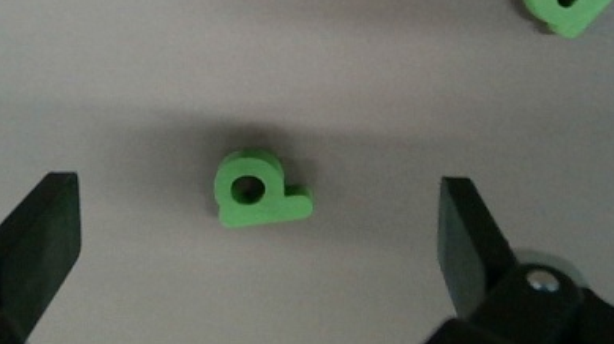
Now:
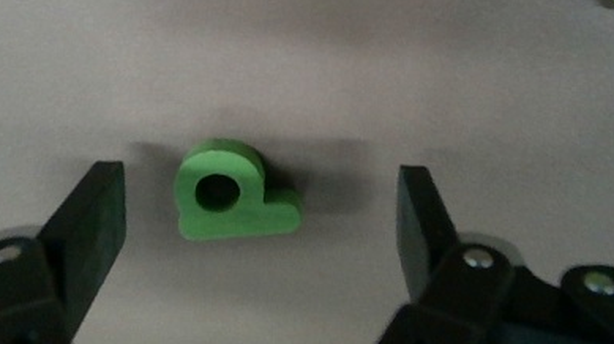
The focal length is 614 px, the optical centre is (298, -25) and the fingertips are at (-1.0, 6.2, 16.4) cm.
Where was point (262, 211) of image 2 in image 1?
[283, 202]
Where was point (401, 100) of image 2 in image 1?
[385, 102]
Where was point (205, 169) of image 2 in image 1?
[237, 172]
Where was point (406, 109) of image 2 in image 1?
[390, 109]
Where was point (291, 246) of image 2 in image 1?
[307, 228]
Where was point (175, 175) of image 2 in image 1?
[213, 175]
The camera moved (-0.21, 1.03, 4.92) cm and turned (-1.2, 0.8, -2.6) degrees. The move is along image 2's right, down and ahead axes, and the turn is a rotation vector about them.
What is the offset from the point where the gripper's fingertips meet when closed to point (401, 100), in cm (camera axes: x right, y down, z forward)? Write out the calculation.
Match in image 1: (385, 102)
Lens distortion: small
Without the rotation = (385, 102) rotated by (1.2, -0.8, 2.6) degrees = (370, 92)
Shift in x = 370 - 401 = -31 px
Pixels from centre = 370 - 298 = 72 px
Depth = (focal length * move right - pixels from centre * move ahead) / shift = (614 * (-0.21) - 72 * 4.92) / (-31) = (-128.94 - 354.24) / (-31) = -483.18 / (-31) = 15.6 cm
Right of the camera = (x - centre x) * depth / focal length = (401 - 298) * 15.6 / 614 = 2.6 cm
Down from the camera = (y - centre y) * depth / focal length = (100 - (-25)) * 15.6 / 614 = 3.2 cm
Offset = (right, down, depth) - fingertips = (2.6, 3.2, 15.6) - (-1.0, 6.2, 16.4) = (3.6, -3.0, -0.8) cm
Between the fingers? no
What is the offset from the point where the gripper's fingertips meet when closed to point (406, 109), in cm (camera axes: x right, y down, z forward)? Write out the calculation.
Match in image 1: (390, 109)
Lens distortion: small
Without the rotation = (390, 109) rotated by (1.2, -0.8, 2.6) degrees = (375, 99)
Shift in x = 375 - 406 = -31 px
Pixels from centre = 375 - 298 = 77 px
Depth = (focal length * move right - pixels from centre * move ahead) / shift = (614 * (-0.21) - 77 * 4.92) / (-31) = (-128.94 - 378.84) / (-31) = -507.78 / (-31) = 16.4 cm
Right of the camera = (x - centre x) * depth / focal length = (406 - 298) * 16.4 / 614 = 2.9 cm
Down from the camera = (y - centre y) * depth / focal length = (109 - (-25)) * 16.4 / 614 = 3.6 cm
Offset = (right, down, depth) - fingertips = (2.9, 3.6, 16.4) - (-1.0, 6.2, 16.4) = (3.9, -2.6, 0.0) cm
Between the fingers? no
